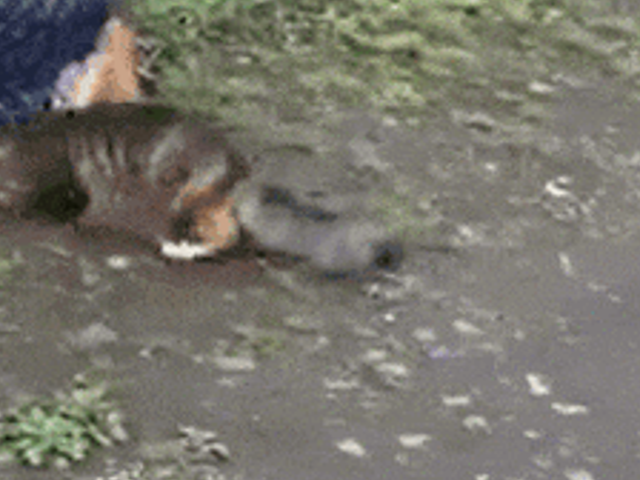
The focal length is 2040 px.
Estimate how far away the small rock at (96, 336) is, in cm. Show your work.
Endpoints: (70, 343), (114, 330)
Physical size: about 11.8 cm
Size in the image = sqrt((114 - 70)^2 + (343 - 330)^2) = 46 px
Depth = focal length * physical size / size in the image = 2040 * 11.8 / 46 = 523.3 cm
